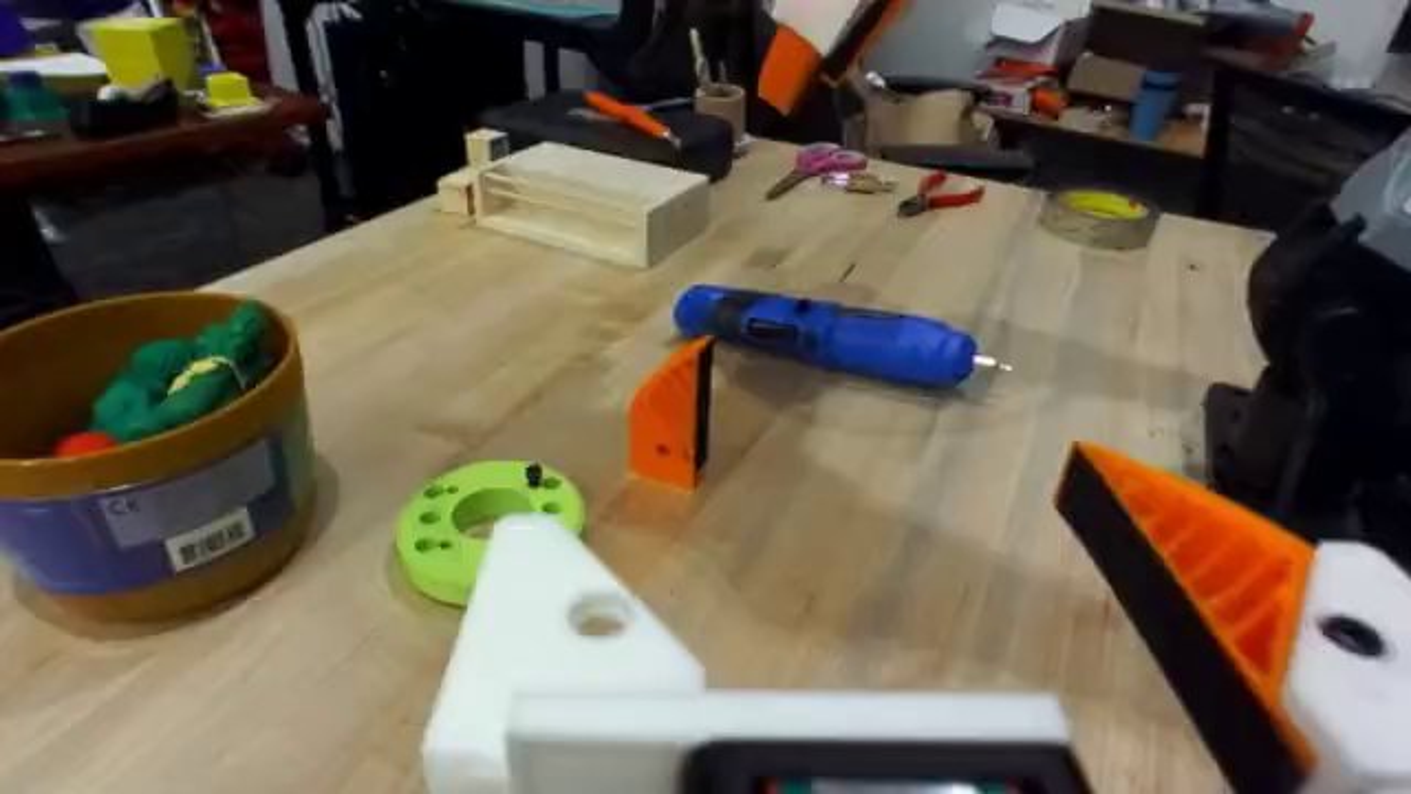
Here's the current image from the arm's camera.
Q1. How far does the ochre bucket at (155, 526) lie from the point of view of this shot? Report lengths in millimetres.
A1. The ochre bucket at (155, 526) lies at roughly 313 mm from the camera.

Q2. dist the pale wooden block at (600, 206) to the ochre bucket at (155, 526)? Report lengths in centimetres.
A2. The ochre bucket at (155, 526) lies at a distance from the pale wooden block at (600, 206) of about 45.2 cm.

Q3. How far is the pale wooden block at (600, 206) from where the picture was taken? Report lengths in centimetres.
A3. The camera sees the pale wooden block at (600, 206) at a depth of 68.7 cm.

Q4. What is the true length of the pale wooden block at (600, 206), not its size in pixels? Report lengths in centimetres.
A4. Lengthwise, the pale wooden block at (600, 206) comes in at around 21.5 cm.

